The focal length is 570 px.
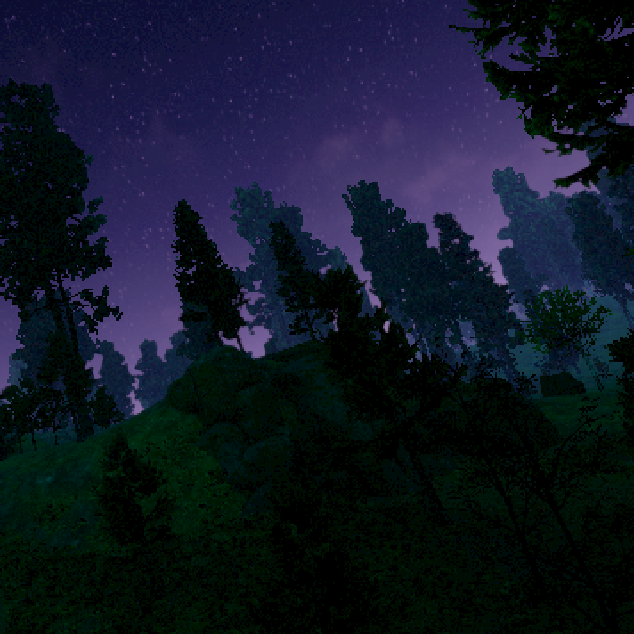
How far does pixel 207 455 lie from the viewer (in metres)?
36.6

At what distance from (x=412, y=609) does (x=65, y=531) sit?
22184 millimetres

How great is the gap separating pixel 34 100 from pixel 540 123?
66.3m

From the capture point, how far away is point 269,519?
29.0m

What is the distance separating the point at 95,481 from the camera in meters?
36.3

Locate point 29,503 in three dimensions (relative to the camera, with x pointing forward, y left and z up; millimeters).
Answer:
(35721, 18078, -11336)

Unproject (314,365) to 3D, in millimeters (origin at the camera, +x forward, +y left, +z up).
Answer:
(50502, 525, -3826)

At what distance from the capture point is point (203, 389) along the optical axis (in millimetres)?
38607

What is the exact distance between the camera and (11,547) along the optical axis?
31950 millimetres

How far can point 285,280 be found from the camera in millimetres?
62547

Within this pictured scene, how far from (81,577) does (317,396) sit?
18685 millimetres

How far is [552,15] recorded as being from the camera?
10.0 m

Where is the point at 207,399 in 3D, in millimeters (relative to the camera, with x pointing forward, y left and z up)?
(38288, 7458, -5204)

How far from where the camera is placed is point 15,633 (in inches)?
842

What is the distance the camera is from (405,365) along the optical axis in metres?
26.6
